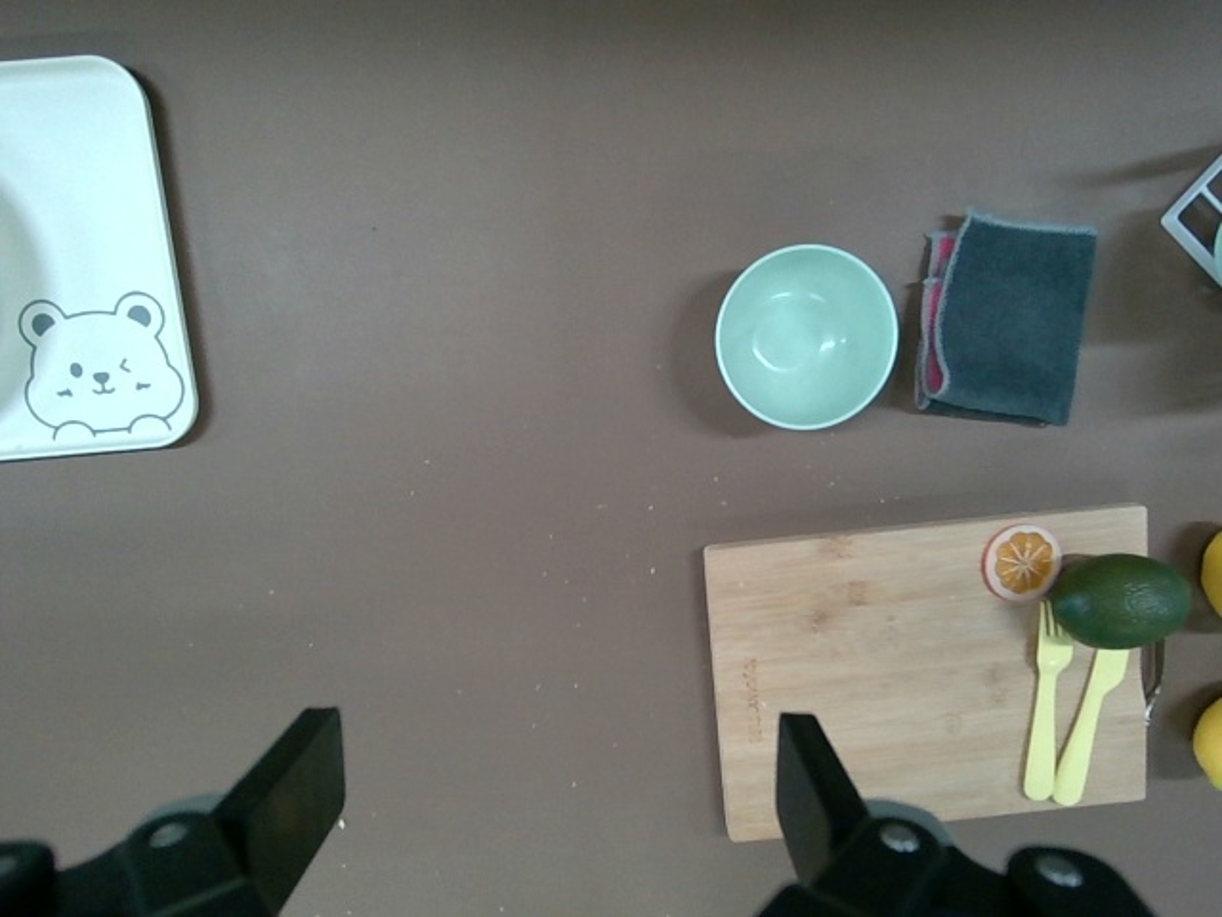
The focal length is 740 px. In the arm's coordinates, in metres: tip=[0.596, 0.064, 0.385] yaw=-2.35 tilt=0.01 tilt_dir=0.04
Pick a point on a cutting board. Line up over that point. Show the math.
Cutting board: at (875, 631)
Going straight down, the gripper lands at: (599, 484)
Offset right in the image ≈ 0.205 m
Offset up in the image ≈ -0.114 m
Image right, in the arm's axes = (cos(yaw), sin(yaw)) = (cos(-2.35), sin(-2.35)) = (-0.703, -0.711)
Image up, in the arm's axes = (-sin(yaw), cos(yaw)) = (0.711, -0.703)
Move = offset right × image right + offset up × image up = 0.205 × (-0.703, -0.711) + (-0.114) × (0.711, -0.703) = (-0.225, -0.066) m
New position = tip + move = (0.596, 0.064) + (-0.225, -0.066) = (0.371, -0.002) m
Distance to move = √((-0.225)² + (-0.066)²) = 0.234 m
Already lined up (within 0.02 m)? 0.234 ≥ 0.02, so no
